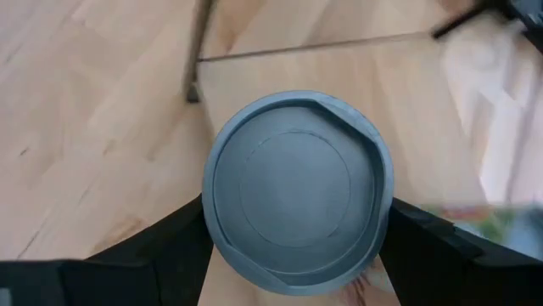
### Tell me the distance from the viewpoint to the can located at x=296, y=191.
98mm

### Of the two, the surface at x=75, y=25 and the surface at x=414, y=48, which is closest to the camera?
the surface at x=75, y=25

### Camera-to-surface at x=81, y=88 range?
167mm

